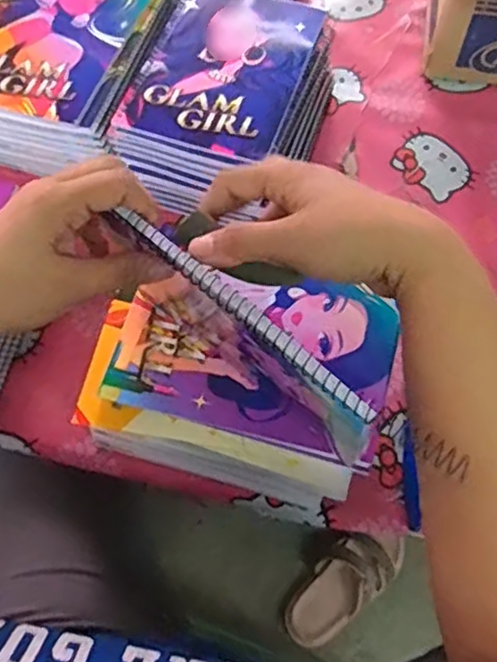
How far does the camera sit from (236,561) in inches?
47.12

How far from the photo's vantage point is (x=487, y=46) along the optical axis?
2.180 feet

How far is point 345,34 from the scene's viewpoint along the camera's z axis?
756mm

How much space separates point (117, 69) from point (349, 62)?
0.29 m

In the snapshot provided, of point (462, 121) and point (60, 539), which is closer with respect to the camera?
point (60, 539)

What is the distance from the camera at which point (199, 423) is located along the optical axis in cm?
46.9

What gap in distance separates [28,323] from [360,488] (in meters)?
0.33

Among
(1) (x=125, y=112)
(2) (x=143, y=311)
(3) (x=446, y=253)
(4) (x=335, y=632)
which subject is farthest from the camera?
(4) (x=335, y=632)

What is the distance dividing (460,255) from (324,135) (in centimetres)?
44.0

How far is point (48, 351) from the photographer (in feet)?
2.03

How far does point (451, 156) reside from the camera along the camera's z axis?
68.3 cm

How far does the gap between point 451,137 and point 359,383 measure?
0.37 metres

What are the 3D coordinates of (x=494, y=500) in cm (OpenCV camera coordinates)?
(12.0, 8.2, 31.6)

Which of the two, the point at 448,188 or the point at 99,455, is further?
the point at 448,188

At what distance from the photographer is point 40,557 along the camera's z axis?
58.5 cm

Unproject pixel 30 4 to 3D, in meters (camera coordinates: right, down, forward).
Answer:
(-0.219, -0.328, 0.641)

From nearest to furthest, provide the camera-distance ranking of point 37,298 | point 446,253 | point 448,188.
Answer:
point 446,253 < point 37,298 < point 448,188

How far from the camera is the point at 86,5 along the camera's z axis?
0.64 metres

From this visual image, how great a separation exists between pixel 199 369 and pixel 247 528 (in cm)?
79.9

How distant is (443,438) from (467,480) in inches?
0.91

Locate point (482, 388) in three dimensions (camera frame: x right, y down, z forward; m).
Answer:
(0.116, 0.028, 0.320)

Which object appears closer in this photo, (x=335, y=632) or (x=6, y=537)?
(x=6, y=537)

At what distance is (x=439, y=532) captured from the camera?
1.086 feet
